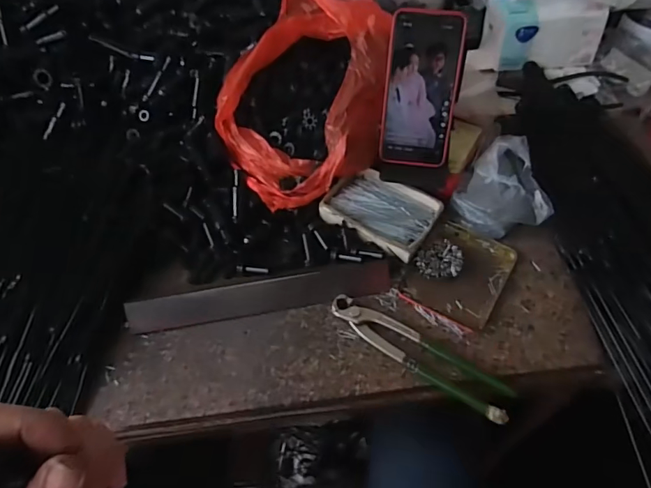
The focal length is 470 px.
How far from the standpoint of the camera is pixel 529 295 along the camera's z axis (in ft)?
1.689

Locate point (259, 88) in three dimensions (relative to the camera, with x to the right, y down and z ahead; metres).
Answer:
(-0.083, -0.196, 0.592)

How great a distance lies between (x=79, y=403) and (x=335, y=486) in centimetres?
78.7

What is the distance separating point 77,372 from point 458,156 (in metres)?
0.486

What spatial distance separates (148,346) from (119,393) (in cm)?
5.3

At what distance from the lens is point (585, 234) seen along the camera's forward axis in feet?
1.691

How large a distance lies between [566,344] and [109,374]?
47.2 centimetres

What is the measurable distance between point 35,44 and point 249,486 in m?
0.961

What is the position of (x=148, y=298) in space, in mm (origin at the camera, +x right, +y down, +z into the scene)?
(-196, 60, 529)

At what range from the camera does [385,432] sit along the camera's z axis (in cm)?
64.1

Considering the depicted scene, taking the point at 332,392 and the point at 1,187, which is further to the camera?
the point at 1,187

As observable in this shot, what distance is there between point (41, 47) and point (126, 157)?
0.864 feet

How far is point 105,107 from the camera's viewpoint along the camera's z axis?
63.2cm

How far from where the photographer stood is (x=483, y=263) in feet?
1.757

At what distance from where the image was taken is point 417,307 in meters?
0.514

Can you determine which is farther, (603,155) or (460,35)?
(603,155)

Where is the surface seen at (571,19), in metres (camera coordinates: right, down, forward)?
(0.329, -0.301, 0.616)

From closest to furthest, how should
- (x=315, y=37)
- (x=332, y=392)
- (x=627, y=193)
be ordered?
(x=332, y=392), (x=627, y=193), (x=315, y=37)

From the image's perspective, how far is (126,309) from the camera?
1.669ft

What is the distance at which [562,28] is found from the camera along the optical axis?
0.625m

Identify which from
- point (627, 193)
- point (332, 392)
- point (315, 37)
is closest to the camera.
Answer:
point (332, 392)

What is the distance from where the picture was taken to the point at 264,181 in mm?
570
